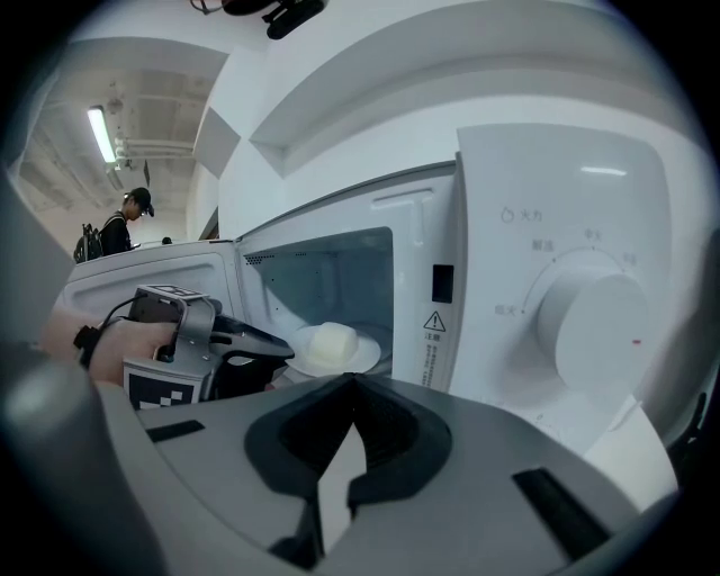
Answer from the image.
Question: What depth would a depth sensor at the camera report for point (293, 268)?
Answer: 35.8 cm

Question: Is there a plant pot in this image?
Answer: Nope

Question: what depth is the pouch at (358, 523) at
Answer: This photo doesn't show any pouch.

